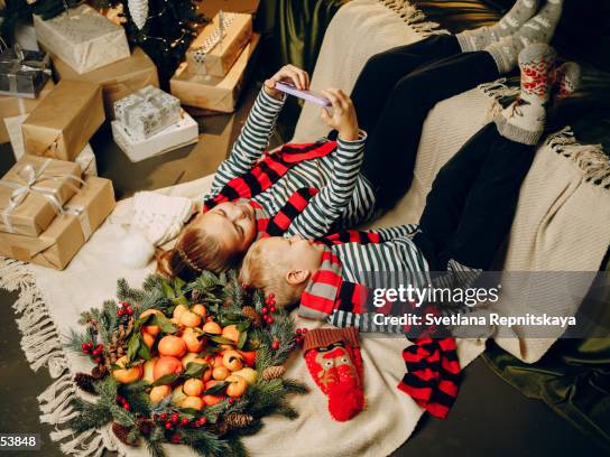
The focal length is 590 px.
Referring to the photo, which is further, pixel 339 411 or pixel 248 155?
pixel 248 155

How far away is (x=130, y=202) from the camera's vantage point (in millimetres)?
1847

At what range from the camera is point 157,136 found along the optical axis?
206 cm

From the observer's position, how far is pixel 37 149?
5.98 ft

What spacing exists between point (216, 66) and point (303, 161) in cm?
72

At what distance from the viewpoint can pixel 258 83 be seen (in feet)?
8.03

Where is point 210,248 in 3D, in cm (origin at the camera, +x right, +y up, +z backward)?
(-24, -5, -147)

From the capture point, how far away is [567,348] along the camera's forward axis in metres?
1.47

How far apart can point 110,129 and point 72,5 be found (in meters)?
0.48

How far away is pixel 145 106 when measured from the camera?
2023 millimetres

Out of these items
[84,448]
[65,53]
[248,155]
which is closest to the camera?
[84,448]

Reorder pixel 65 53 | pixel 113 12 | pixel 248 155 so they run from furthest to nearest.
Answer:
pixel 113 12
pixel 65 53
pixel 248 155

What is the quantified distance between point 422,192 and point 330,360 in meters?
0.61

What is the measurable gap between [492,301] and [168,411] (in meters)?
0.87

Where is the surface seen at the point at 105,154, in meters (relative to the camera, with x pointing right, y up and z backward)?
(-0.71, 0.27, -2.10)

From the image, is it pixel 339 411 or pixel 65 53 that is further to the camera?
pixel 65 53

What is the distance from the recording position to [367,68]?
1727 mm

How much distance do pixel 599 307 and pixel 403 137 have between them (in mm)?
658

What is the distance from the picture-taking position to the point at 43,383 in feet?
4.62

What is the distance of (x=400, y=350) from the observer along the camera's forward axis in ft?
4.93

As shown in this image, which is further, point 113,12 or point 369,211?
point 113,12

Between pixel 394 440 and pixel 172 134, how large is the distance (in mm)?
1301

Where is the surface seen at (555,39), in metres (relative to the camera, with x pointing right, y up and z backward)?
(0.73, 0.55, -1.73)
